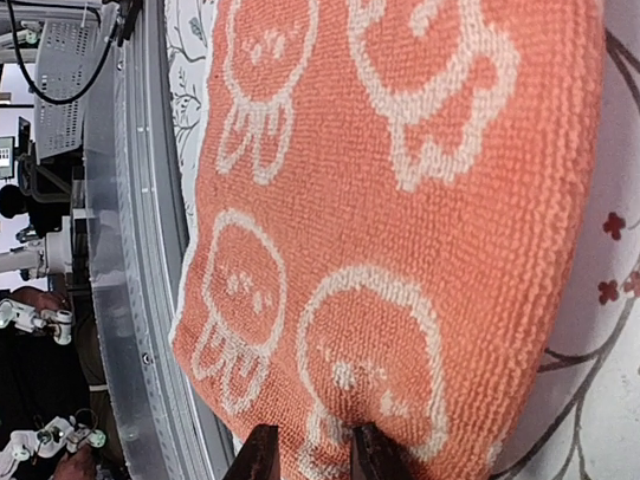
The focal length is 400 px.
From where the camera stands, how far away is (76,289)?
0.86m

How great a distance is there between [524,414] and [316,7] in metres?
0.10

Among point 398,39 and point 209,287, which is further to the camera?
point 209,287

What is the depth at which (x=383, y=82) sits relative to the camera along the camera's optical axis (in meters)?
0.07

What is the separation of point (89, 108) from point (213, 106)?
26.23 inches

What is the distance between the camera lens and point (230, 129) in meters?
0.12

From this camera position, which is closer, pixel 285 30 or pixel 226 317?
pixel 285 30

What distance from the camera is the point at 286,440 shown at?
0.10 metres

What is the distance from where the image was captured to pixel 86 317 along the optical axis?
85.7cm

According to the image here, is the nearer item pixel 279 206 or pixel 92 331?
pixel 279 206

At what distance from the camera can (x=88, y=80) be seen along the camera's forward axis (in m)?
0.62

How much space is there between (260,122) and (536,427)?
0.331ft

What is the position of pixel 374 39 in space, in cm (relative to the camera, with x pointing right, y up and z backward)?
(1.1, 4.0, -7.3)

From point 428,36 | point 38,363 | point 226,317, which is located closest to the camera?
point 428,36

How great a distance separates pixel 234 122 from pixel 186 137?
85 mm

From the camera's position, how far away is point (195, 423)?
215 millimetres

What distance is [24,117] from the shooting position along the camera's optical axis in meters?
3.00

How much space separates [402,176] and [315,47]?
0.04 m

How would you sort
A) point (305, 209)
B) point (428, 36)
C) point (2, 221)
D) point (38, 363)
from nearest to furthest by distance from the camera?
point (428, 36) → point (305, 209) → point (38, 363) → point (2, 221)

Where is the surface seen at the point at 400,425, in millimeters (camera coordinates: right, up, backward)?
(16, -37, -74)

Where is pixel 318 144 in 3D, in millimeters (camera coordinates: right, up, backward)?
(0, 22, -90)

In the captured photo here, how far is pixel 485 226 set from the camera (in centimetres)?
5.8

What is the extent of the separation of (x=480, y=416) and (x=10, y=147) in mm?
3868
